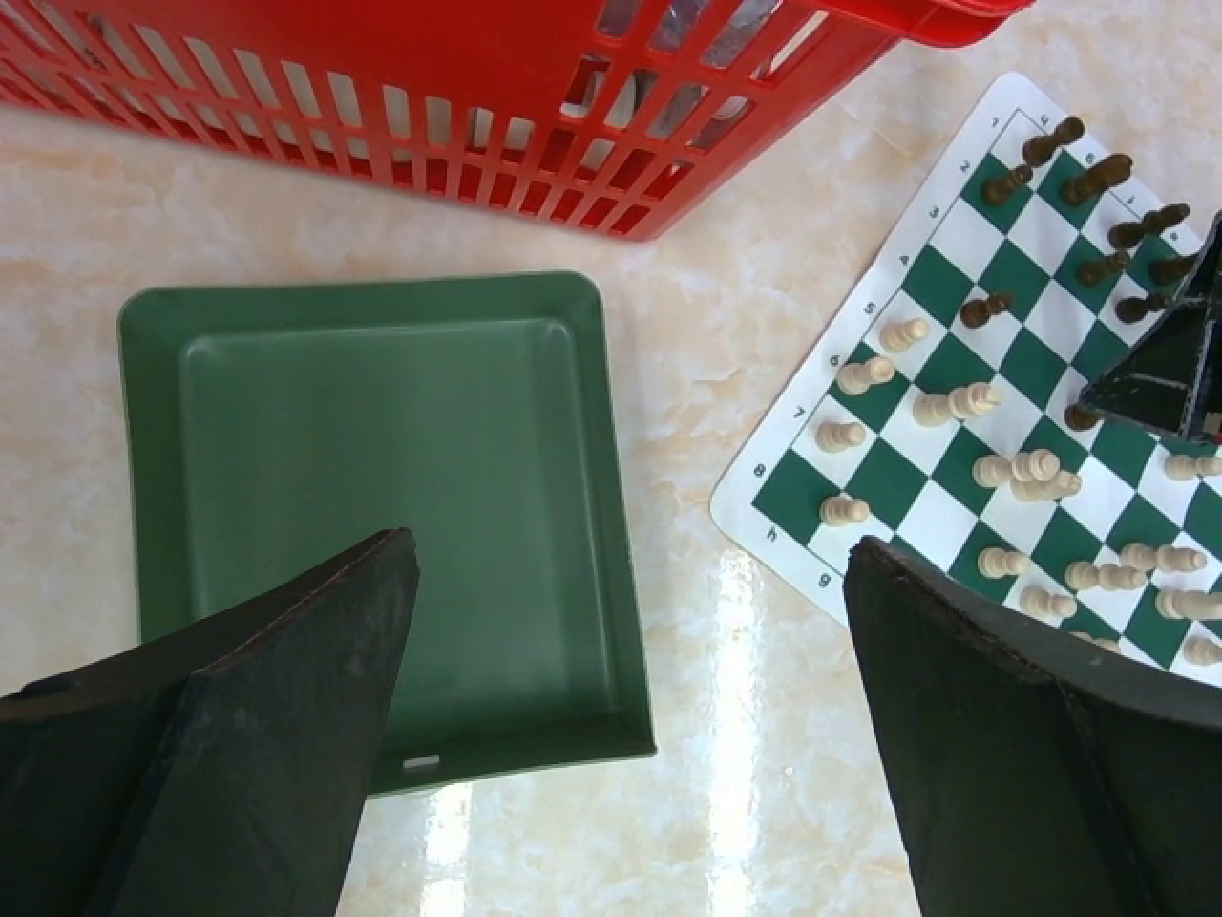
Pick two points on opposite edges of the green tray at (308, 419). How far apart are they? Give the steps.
Physical size ≈ 18.6 cm
Edges: (137, 551), (623, 515)
Size in pixels = √((623 - 137)² + (551 - 515)²) = 487 px
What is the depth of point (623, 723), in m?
0.334
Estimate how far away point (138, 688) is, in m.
0.073
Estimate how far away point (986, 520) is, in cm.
40.7
